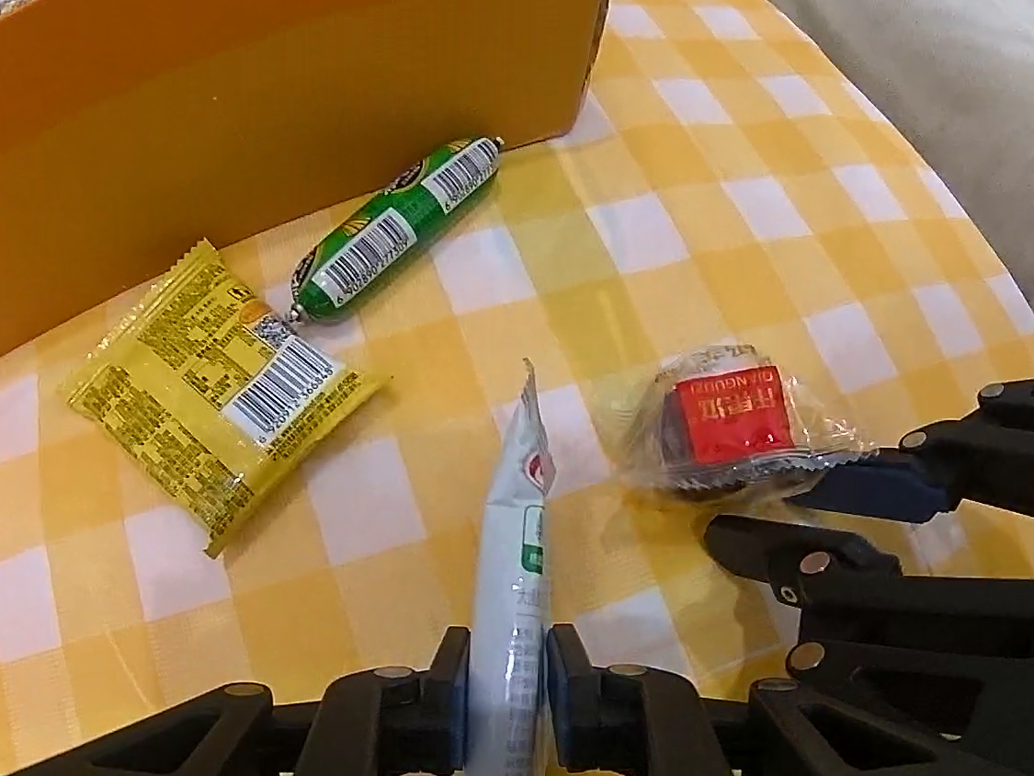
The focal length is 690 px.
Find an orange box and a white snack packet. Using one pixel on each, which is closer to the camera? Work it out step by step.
Orange box: pixel (195, 123), depth ≈ 15.4 cm
White snack packet: pixel (517, 528), depth ≈ 12.3 cm
Comparison: 12.3 < 15.4
Answer: white snack packet
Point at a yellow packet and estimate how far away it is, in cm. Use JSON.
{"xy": [213, 390], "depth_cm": 17.5}
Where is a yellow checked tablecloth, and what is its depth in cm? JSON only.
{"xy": [746, 169], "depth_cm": 23.5}
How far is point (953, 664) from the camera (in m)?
0.09
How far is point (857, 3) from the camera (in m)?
0.37
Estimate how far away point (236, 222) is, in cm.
19.8
